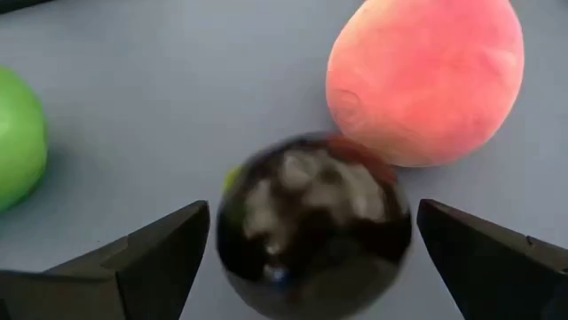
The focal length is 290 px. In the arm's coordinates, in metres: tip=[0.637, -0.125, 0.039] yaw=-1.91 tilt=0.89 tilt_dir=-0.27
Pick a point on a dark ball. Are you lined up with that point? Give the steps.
Dark ball: pixel (312, 221)
Going straight down, the gripper lands at: (313, 209)
Error right in the picture ≈ 0.000 m
Error up in the picture ≈ -0.014 m
Picture right, in the arm's axes = (cos(yaw), sin(yaw)) = (cos(-1.91), sin(-1.91)) = (-0.333, -0.943)
Picture up, in the arm's axes = (-sin(yaw), cos(yaw)) = (0.943, -0.333)
Move = error right × picture right + error up × picture up = 0.000 × (-0.333, -0.943) + (-0.014) × (0.943, -0.333) = (-0.013, 0.005) m
New position = tip + move = (0.637, -0.125) + (-0.013, 0.005) = (0.624, -0.120) m
Length of the move = √((-0.013)² + 0.005²) = 0.014 m
Lined up (within 0.02 m)? 0.014 < 0.02, so yes
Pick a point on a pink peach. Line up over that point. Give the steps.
Pink peach: pixel (426, 76)
Going straight down, the gripper lands at: (313, 209)
Error right in the picture ≈ 0.040 m
Error up in the picture ≈ 0.035 m
Picture right, in the arm's axes = (cos(yaw), sin(yaw)) = (cos(-1.91), sin(-1.91)) = (-0.333, -0.943)
Picture up, in the arm's axes = (-sin(yaw), cos(yaw)) = (0.943, -0.333)
Move = error right × picture right + error up × picture up = 0.040 × (-0.333, -0.943) + 0.035 × (0.943, -0.333) = (0.020, -0.049) m
New position = tip + move = (0.637, -0.125) + (0.020, -0.049) = (0.657, -0.174) m
Length of the move = √(0.020² + (-0.049)²) = 0.053 m
Lined up before the move (within 0.02 m)? 0.053 ≥ 0.02, so no
